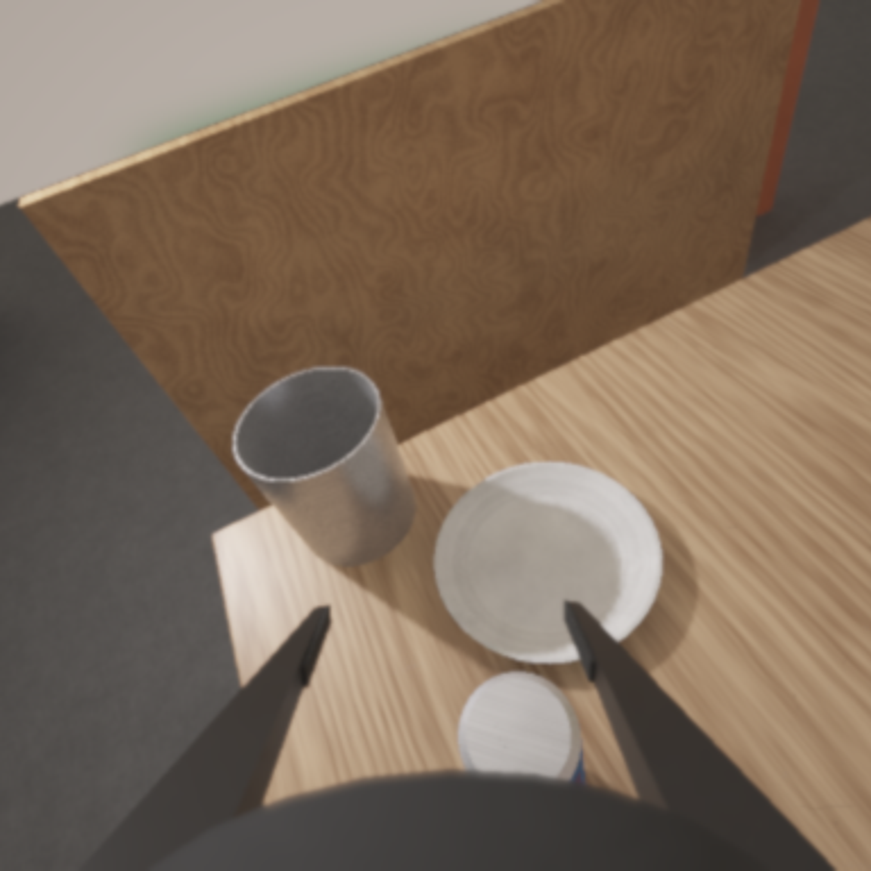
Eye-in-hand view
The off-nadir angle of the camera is 43 deg.
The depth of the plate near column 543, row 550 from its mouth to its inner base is 13 mm.
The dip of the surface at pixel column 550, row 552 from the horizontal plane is 0 deg.
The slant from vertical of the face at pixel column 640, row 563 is 63 deg.
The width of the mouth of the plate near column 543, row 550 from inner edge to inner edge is 161 mm.
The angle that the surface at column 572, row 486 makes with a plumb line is 64 deg.
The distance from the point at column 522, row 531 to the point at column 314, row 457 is 194 mm.
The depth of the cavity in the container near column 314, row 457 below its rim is 118 mm.
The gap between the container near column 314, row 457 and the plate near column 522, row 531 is 33 mm.
